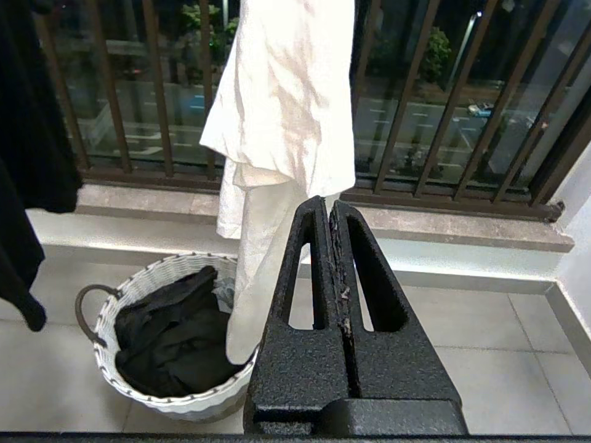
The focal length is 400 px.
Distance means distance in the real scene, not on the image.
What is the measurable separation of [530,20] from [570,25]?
3.79 inches

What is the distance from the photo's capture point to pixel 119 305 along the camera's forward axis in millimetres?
889

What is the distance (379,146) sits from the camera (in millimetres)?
1150

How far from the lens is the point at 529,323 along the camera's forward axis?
128.3 cm

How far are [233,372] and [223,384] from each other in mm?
53

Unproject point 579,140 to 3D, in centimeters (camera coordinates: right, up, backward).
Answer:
(76.0, 21.7, -105.9)

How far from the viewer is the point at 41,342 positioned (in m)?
1.170

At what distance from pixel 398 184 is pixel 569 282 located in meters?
0.613

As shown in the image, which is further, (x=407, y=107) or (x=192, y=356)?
(x=407, y=107)

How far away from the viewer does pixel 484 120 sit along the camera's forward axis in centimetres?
108.5

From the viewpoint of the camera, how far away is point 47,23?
940mm

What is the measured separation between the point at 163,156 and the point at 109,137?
0.526 feet

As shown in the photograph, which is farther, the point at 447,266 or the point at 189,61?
the point at 447,266

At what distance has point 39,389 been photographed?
107.4 cm

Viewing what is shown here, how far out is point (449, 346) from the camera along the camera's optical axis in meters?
1.230

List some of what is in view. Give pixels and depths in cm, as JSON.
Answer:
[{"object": "laundry basket", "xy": [169, 400], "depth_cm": 73.4}, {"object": "dark garment", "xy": [169, 335], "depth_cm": 83.3}]

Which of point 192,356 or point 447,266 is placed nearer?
point 192,356

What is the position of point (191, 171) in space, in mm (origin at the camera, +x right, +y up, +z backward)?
(-326, 154, -1234)
